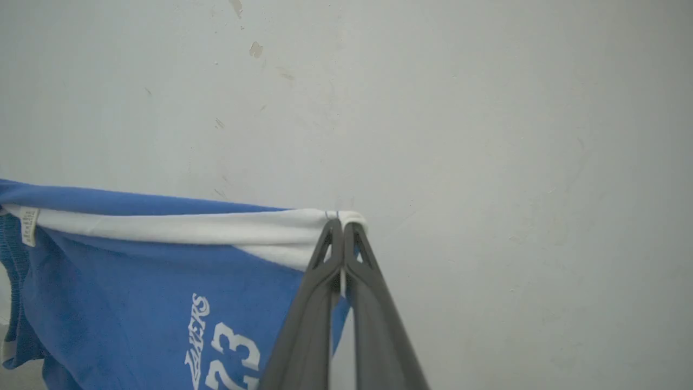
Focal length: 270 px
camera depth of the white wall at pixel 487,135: 26.3 cm.
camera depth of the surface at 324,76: 31.5 cm.
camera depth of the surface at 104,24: 41.0 cm.
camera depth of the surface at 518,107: 25.0 cm.
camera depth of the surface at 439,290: 30.5 cm.
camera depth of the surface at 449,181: 28.2 cm.
